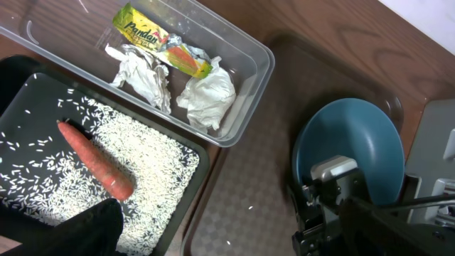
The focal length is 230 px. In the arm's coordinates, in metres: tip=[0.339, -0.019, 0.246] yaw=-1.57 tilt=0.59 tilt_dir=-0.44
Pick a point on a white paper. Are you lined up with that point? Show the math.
White paper: at (146, 77)
Where the gripper would land: (181, 162)
Error right in the picture ~ -0.051 m
Error up in the picture ~ 0.112 m
Picture right, in the arm's axes = (cos(yaw), sin(yaw)) = (cos(-1.57), sin(-1.57)) = (0.001, -1.000)
Picture up, in the arm's axes = (-sin(yaw), cos(yaw)) = (1.000, 0.001)
Move = error right * picture right + error up * picture up = -0.051 * (0.001, -1.000) + 0.112 * (1.000, 0.001) = (0.112, 0.051) m
Target = tip + move = (0.339, -0.019) + (0.112, 0.051) = (0.451, 0.032) m
Distance to move = sqrt(0.112**2 + 0.051**2) = 0.123 m
Lined up (within 0.02 m)? 0.123 >= 0.02, so no
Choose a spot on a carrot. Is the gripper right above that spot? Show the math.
Carrot: at (116, 183)
Where the gripper would land: (181, 162)
Error right in the picture ~ -0.084 m
Error up in the picture ~ -0.025 m
Picture right, in the arm's axes = (cos(yaw), sin(yaw)) = (cos(-1.57), sin(-1.57)) = (0.001, -1.000)
Picture up, in the arm's axes = (-sin(yaw), cos(yaw)) = (1.000, 0.001)
Move = error right * picture right + error up * picture up = -0.084 * (0.001, -1.000) + (-0.025) * (1.000, 0.001) = (-0.025, 0.084) m
Target = tip + move = (0.339, -0.019) + (-0.025, 0.084) = (0.314, 0.065) m
Distance to move = sqrt((-0.025)**2 + 0.084**2) = 0.088 m
Lined up (within 0.02 m)? 0.088 >= 0.02, so no
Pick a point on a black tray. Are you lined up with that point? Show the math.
Black tray: at (19, 67)
Where the gripper would land: (181, 162)
Error right in the picture ~ -0.195 m
Error up in the picture ~ 0.116 m
Picture right, in the arm's axes = (cos(yaw), sin(yaw)) = (cos(-1.57), sin(-1.57)) = (0.001, -1.000)
Picture up, in the arm's axes = (-sin(yaw), cos(yaw)) = (1.000, 0.001)
Move = error right * picture right + error up * picture up = -0.195 * (0.001, -1.000) + 0.116 * (1.000, 0.001) = (0.116, 0.195) m
Target = tip + move = (0.339, -0.019) + (0.116, 0.195) = (0.455, 0.176) m
Distance to move = sqrt(0.116**2 + 0.195**2) = 0.227 m
Lined up (within 0.02 m)? 0.227 >= 0.02, so no
